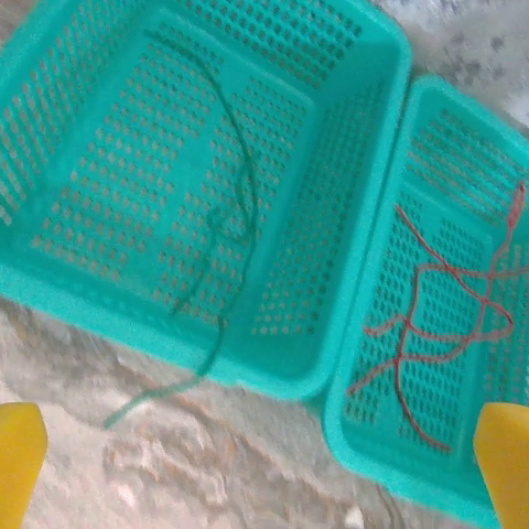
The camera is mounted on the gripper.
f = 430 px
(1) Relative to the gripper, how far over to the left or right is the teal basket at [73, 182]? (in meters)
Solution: Left 0.149 meters.
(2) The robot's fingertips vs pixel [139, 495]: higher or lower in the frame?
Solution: Higher.
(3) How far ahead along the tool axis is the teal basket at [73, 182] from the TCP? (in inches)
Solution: Approximately 10.6 inches.
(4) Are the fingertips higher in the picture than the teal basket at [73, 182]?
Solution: No.
